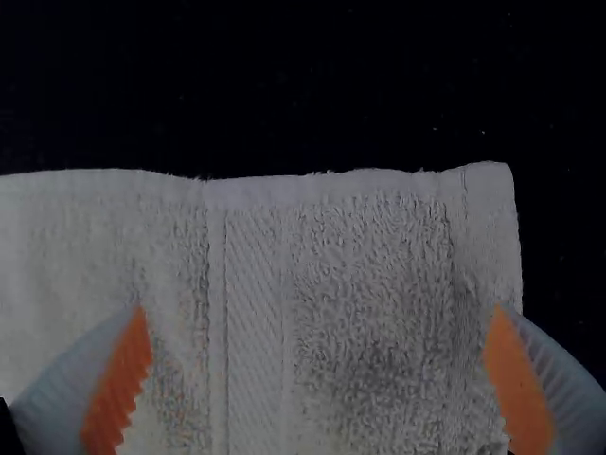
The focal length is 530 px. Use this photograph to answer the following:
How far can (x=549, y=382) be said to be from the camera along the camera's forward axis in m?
0.097

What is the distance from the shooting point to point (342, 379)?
0.137 meters

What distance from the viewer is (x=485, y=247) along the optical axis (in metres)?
0.124

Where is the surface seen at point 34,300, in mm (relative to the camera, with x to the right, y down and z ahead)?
(-109, 25, 179)

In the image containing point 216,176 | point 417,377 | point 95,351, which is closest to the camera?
point 95,351

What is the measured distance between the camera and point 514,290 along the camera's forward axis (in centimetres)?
12.2

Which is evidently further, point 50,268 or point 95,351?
point 50,268

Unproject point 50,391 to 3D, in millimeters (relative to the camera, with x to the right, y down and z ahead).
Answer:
(-55, 33, 93)

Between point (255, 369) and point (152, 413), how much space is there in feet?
0.144

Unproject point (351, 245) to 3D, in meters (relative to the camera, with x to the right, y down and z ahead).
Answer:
(0.011, 0.002, 0.135)

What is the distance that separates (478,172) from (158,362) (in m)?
0.111

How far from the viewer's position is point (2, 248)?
0.187 metres

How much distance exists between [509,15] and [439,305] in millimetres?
82

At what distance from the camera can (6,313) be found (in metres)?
0.187

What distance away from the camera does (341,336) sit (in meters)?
0.137

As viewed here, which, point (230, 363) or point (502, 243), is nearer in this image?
point (502, 243)

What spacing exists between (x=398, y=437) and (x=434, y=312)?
0.036 meters

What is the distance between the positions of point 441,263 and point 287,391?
0.056 meters

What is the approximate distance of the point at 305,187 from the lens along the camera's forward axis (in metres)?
0.141

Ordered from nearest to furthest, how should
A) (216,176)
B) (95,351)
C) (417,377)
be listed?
(95,351), (417,377), (216,176)

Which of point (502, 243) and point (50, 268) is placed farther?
point (50, 268)

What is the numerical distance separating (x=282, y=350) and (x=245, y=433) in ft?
0.100

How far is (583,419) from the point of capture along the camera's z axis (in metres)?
0.085
